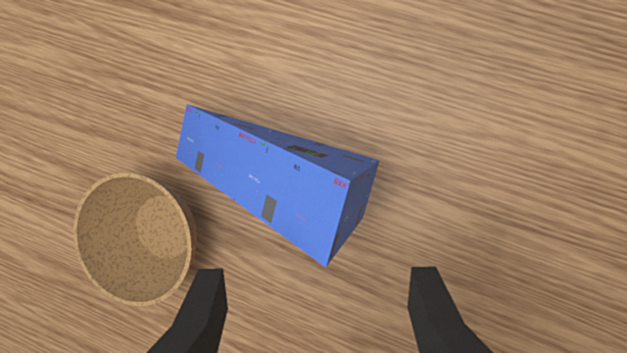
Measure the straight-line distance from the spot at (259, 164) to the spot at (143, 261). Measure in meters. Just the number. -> 0.154
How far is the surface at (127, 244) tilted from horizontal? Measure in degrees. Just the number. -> 58
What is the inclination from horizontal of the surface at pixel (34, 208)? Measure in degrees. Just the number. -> 0
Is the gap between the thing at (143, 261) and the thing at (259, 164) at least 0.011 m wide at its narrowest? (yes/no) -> yes
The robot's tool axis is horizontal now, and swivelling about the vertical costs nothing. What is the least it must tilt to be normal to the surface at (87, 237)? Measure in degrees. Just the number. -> 18
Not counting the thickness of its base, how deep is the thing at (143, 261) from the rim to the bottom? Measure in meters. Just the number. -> 0.040
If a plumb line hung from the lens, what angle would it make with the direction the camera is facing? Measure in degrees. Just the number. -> 16
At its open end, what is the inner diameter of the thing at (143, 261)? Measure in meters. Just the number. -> 0.087
